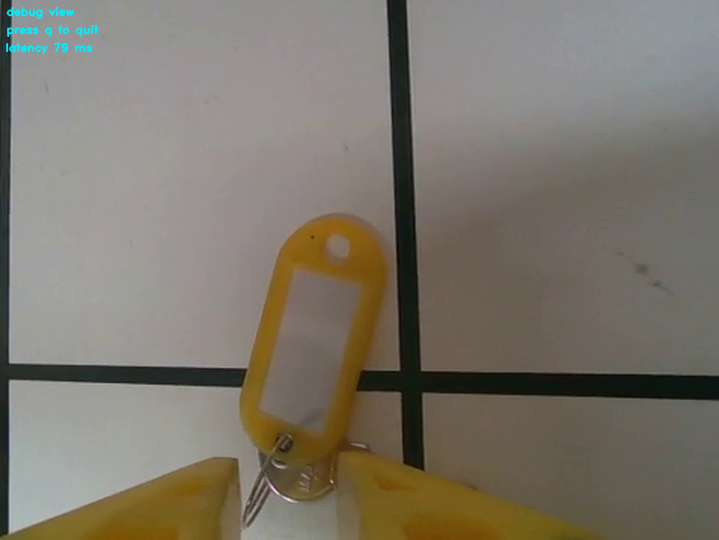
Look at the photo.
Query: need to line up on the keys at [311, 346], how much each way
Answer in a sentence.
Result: You'd go 0.5 centimeters to the right and 0.6 centimeters up.
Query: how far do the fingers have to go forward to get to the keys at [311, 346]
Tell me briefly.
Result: 3.1 centimeters in the pointing direction.
